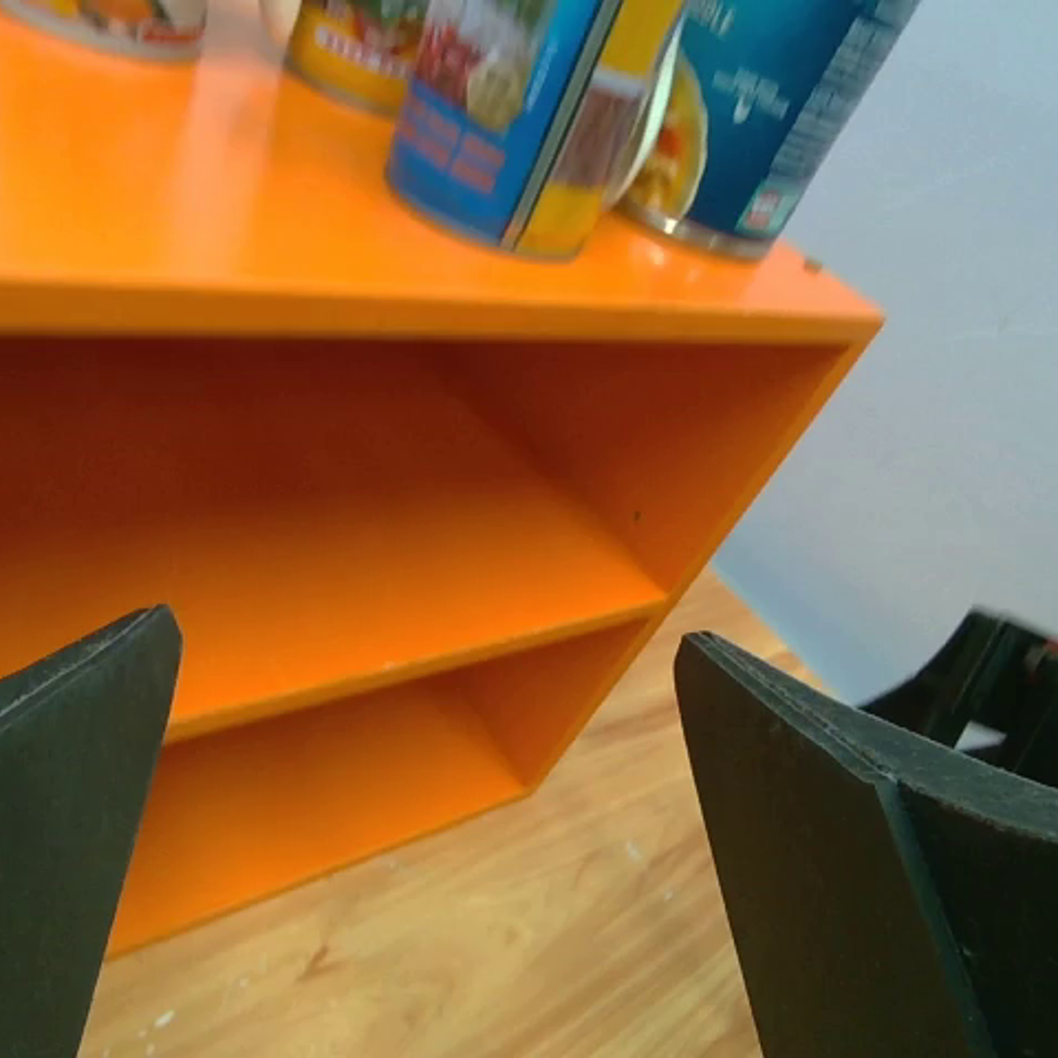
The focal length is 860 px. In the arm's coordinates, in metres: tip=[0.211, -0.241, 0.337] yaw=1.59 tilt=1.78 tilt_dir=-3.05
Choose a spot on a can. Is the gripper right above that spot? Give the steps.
Can: at (772, 78)
Spot straight below the gripper: (255, 989)
Gap right in the picture ≈ 0.080 m
Gap up in the picture ≈ 0.196 m
Picture right, in the arm's axes = (cos(yaw), sin(yaw)) = (cos(1.59), sin(1.59)) = (-0.019, 1.000)
Picture up, in the arm's axes = (-sin(yaw), cos(yaw)) = (-1.000, -0.019)
Move = gap right · picture right + gap up · picture up = 0.080 · (-0.019, 1.000) + 0.196 · (-1.000, -0.019) = (-0.198, 0.076) m
Goal = tip + move = (0.211, -0.241) + (-0.198, 0.076) = (0.013, -0.165) m
Distance to move = √((-0.198)² + 0.076²) = 0.212 m
Lined up (within 0.02 m)? 0.212 ≥ 0.02, so no
